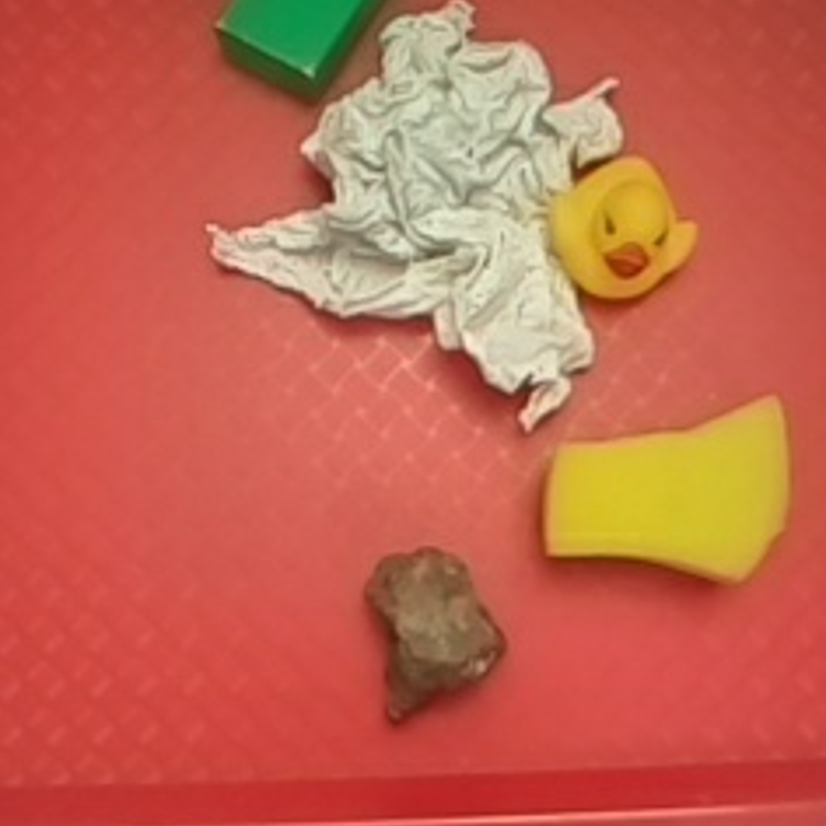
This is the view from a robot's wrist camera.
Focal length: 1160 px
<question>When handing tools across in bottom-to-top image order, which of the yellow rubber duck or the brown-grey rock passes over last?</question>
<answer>the yellow rubber duck</answer>
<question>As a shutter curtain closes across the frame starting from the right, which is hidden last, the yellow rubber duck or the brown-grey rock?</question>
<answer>the brown-grey rock</answer>
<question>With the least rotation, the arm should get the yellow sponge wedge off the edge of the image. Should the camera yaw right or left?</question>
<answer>left</answer>
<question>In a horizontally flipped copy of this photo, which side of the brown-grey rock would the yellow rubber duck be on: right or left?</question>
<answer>left</answer>
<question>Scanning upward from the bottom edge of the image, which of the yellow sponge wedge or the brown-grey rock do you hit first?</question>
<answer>the brown-grey rock</answer>
